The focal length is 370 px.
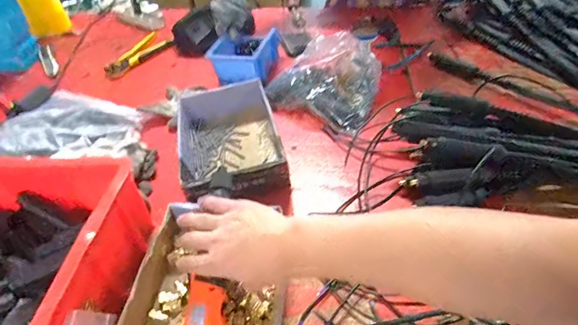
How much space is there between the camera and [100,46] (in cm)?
105.2

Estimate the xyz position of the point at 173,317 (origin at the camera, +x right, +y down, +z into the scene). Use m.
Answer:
(-0.146, 0.198, 0.474)

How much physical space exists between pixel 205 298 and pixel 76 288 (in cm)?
13.4

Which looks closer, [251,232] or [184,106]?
[251,232]

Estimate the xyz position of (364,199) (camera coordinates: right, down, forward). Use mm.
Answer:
(122, 60, 591)

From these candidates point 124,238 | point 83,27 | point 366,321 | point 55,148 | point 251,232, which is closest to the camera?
point 251,232

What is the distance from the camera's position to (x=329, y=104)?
71.3 cm

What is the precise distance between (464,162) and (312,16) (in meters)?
0.803

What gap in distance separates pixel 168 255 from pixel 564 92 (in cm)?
82.5

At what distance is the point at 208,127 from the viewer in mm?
751

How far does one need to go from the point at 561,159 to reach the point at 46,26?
1.315m

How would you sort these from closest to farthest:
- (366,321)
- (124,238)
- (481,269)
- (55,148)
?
(481,269) → (366,321) → (124,238) → (55,148)

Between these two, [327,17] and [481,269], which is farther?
[327,17]

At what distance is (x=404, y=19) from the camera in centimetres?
100.7

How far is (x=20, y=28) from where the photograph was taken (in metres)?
0.989

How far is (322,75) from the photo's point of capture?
0.804 m

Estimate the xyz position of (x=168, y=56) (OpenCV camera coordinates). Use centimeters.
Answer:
(-31.2, -27.6, 96.2)

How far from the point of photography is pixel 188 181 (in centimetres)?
61.2

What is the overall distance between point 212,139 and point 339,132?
0.804 feet

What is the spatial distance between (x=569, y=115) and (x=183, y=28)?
2.889 feet

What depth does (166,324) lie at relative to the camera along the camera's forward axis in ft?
1.534

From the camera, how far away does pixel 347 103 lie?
0.721 meters

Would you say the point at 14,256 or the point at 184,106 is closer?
the point at 14,256
